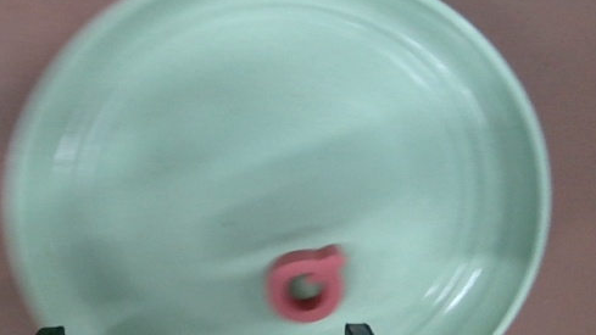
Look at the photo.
Could you tell me how far to the left or right the mint green plate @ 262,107 is from the fingers, in centimeters?
right: 2.1
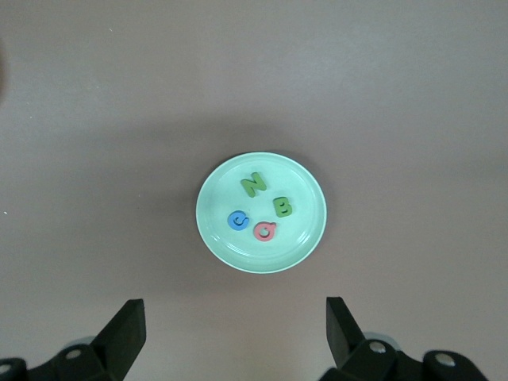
Could you tell me how far to the left or right the green small letter @ 252,184 is from the fingers, in centimeters?
right: 0.9
